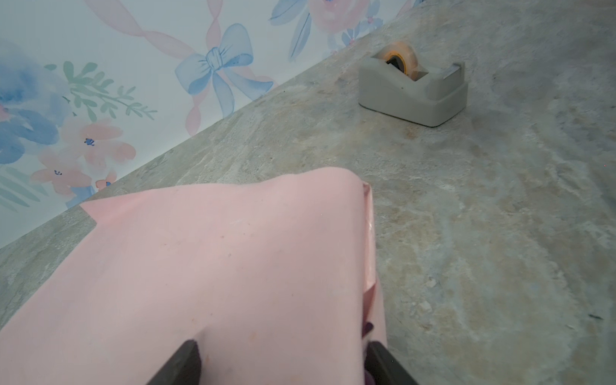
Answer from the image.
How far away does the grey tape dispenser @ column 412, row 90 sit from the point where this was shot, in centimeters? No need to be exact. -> 29 centimetres
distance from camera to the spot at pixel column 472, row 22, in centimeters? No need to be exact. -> 45 centimetres
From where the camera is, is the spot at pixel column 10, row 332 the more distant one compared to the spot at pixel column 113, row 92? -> no
